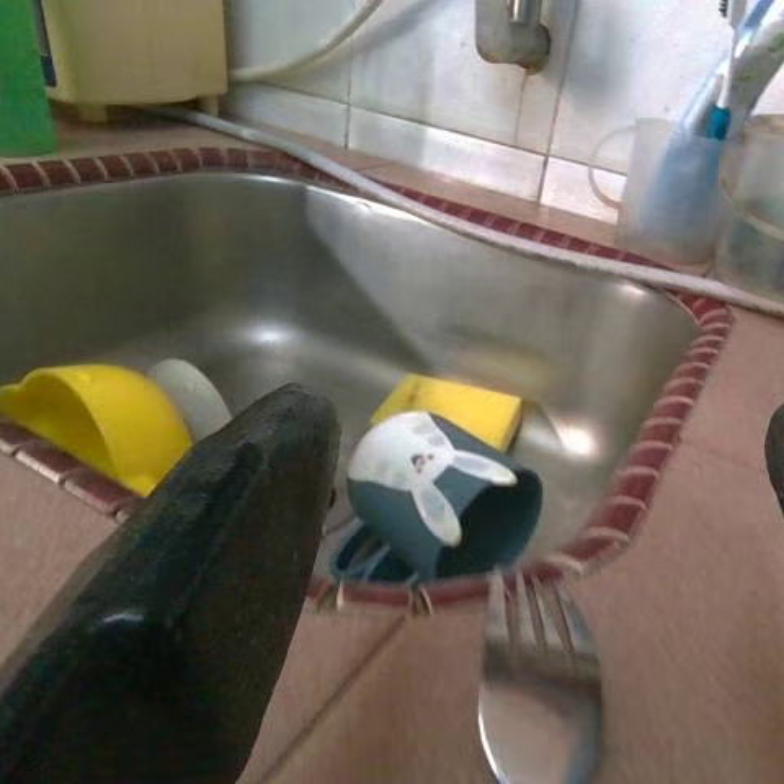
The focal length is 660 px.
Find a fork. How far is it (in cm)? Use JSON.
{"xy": [538, 694], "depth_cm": 13.5}
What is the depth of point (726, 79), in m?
0.36
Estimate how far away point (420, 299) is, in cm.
48.5
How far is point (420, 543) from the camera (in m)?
0.33
